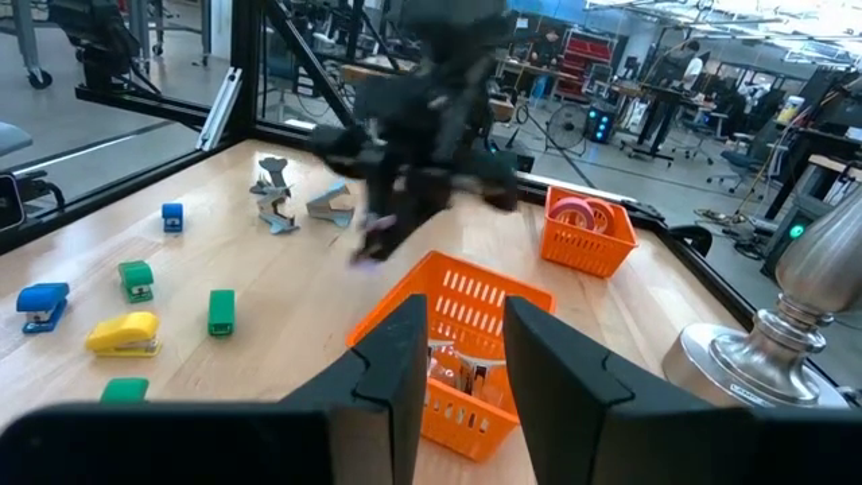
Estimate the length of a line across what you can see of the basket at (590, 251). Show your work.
Real span ~ 10.4 cm
Opposite edges: (545, 222), (633, 248)
Apparent span = sqrt((633 - 545)**2 + (248 - 222)**2) = 92 px
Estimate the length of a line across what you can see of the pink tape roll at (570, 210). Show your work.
Real span ~ 5.7 cm
Opposite edges: (552, 204), (592, 216)
Apparent span = sqrt((592 - 552)**2 + (216 - 204)**2) = 42 px
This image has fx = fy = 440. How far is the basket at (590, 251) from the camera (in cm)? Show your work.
Depth = focal length * real span / apparent span = 440 * 10.4 / 92 = 49.7 cm
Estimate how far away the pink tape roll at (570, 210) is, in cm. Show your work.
Depth = focal length * real span / apparent span = 440 * 5.7 / 42 = 59.7 cm
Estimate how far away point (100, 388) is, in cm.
25.5
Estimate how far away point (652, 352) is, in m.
0.414
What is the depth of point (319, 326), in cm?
34.6
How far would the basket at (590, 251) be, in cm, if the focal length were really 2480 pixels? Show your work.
Depth = focal length * real span / apparent span = 2480 * 10.4 / 92 = 280.3 cm
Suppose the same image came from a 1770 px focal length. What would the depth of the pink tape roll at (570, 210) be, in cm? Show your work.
Depth = focal length * real span / apparent span = 1770 * 5.7 / 42 = 240.2 cm
